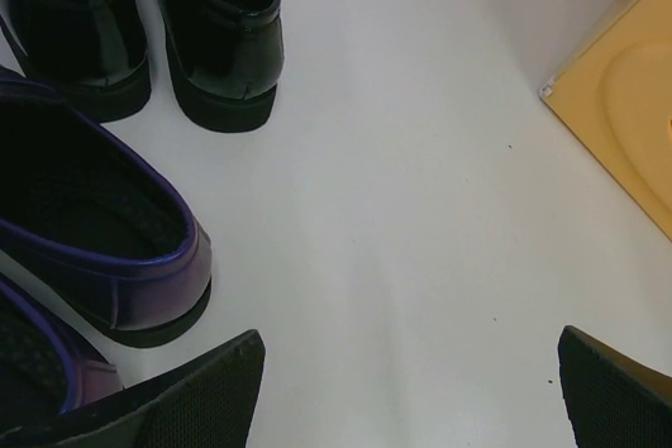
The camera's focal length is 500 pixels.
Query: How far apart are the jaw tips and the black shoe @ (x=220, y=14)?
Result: 260 millimetres
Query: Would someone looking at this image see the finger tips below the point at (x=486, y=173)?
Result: yes
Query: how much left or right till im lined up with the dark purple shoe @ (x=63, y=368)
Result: left by 143 millimetres
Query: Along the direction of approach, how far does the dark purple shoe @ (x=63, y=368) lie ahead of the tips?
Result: 20 millimetres
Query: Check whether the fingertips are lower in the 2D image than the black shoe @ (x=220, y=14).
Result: yes
